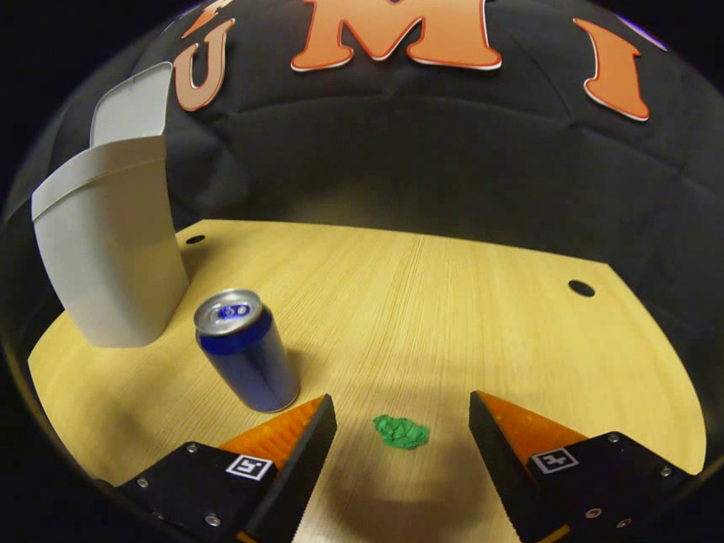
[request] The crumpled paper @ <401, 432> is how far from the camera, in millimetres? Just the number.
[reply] 177
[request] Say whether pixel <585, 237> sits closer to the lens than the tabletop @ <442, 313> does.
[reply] no
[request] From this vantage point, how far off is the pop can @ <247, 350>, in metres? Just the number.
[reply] 0.164
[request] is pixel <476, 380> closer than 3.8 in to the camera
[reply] no
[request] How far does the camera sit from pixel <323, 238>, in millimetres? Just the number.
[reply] 557
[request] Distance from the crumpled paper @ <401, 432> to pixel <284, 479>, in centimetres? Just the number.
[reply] 14.1
